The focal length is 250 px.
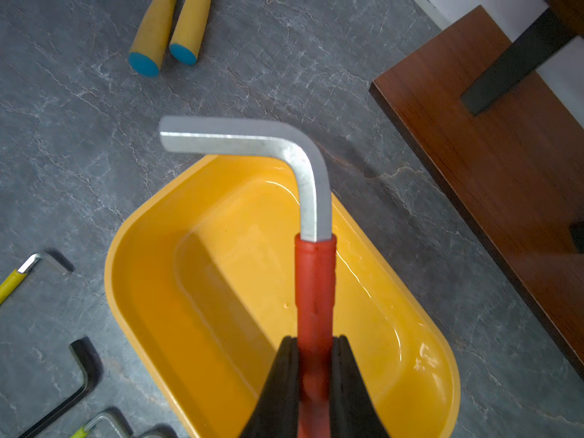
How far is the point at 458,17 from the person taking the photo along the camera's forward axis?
256mm

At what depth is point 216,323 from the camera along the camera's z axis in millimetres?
231

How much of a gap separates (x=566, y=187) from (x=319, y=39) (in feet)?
0.924

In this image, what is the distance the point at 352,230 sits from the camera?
18.2cm

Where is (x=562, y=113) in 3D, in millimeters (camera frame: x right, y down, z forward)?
(270, -98, 224)

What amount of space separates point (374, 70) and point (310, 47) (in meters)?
0.073

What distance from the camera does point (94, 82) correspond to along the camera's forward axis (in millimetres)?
265

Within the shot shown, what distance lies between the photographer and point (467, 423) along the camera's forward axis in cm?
21.2

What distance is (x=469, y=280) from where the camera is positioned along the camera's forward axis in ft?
0.739

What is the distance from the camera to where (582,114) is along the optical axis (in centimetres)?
21.6

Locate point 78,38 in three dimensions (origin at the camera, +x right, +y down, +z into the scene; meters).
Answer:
(-0.224, -0.178, 0.272)

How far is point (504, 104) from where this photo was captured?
0.750 ft

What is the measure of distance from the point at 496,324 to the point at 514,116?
189 millimetres

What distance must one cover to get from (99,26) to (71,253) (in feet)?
0.729

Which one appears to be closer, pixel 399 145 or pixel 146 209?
pixel 146 209

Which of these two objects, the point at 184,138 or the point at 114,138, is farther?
the point at 114,138

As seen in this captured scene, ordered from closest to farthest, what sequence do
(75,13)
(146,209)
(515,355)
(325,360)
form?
(325,360)
(146,209)
(515,355)
(75,13)

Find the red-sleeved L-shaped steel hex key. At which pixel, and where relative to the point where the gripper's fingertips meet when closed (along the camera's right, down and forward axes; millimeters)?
[315,289], offset (0, -29, -18)
